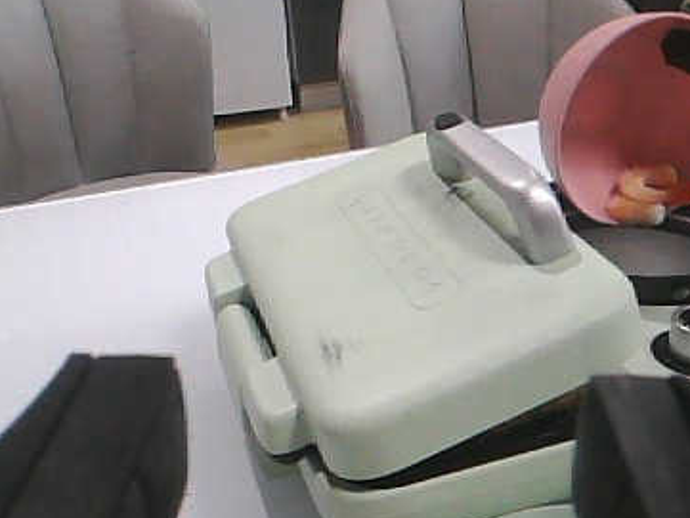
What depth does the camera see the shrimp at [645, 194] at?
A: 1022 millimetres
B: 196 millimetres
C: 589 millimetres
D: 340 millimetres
C

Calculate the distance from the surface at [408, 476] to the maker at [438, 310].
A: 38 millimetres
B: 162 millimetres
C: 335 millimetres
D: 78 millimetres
D

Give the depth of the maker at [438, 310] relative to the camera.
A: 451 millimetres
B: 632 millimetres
A

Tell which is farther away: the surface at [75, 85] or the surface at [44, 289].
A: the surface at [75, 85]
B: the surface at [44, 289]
A

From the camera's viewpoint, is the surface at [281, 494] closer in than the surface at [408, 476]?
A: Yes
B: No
B

